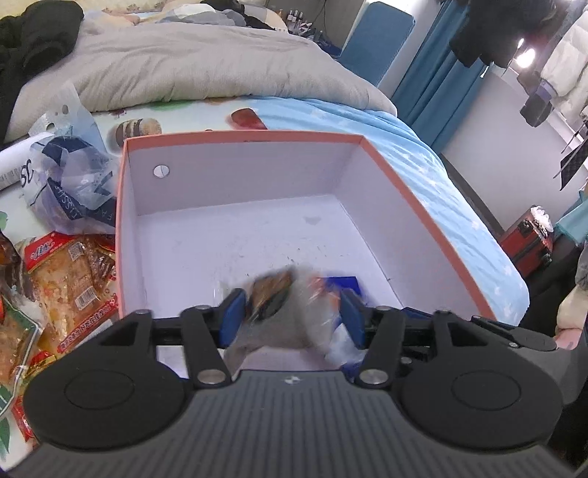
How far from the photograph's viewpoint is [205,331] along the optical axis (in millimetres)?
83

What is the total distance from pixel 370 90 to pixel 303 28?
1.240 m

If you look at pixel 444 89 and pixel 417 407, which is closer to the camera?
pixel 417 407

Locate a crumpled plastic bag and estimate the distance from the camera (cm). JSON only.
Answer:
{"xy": [70, 183], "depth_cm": 21.8}

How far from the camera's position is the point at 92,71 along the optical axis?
0.345 meters

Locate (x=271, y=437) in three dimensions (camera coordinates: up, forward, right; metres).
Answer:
(-0.039, 0.041, -0.004)

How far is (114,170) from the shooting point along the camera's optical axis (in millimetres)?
249

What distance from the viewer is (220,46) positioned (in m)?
0.576

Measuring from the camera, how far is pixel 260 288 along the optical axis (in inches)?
5.57

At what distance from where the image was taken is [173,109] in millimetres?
457

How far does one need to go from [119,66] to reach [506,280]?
908 mm

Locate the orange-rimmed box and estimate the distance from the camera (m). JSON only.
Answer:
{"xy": [235, 176], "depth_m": 0.322}

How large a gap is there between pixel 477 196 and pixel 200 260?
7.101 ft

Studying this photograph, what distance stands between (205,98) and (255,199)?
300 mm

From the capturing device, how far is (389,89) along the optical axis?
6.317 ft

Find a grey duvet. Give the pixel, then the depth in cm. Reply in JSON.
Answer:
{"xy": [202, 62], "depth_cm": 48.0}

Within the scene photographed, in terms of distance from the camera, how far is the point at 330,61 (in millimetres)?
735

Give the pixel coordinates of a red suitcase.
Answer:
(529, 242)

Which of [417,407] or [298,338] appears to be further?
[298,338]

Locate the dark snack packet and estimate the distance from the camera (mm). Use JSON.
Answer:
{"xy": [272, 294], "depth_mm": 139}

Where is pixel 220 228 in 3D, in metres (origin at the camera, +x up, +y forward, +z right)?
(0.003, 0.330, -0.090)

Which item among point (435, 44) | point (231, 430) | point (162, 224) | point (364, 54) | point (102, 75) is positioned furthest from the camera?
point (435, 44)
